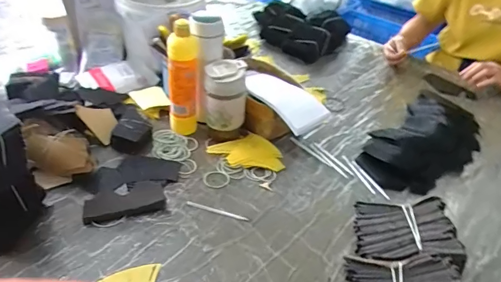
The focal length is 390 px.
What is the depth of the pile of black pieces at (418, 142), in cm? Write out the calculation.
Opposite edges: (376, 183), (469, 112)
Actual size ≈ 25.0 cm
Size in the image = √((469 − 376)² + (183 − 112)²) = 117 px
Depth = focal length × actual size ÷ size in the image = 390 × 25.0 ÷ 117 = 83.3 cm
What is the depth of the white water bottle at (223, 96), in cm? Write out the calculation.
Opposite edges: (225, 59), (225, 131)
Actual size ≈ 14.2 cm
Size in the image = 131 − 59 = 72 px
Depth = focal length × actual size ÷ size in the image = 390 × 14.2 ÷ 72 = 76.9 cm
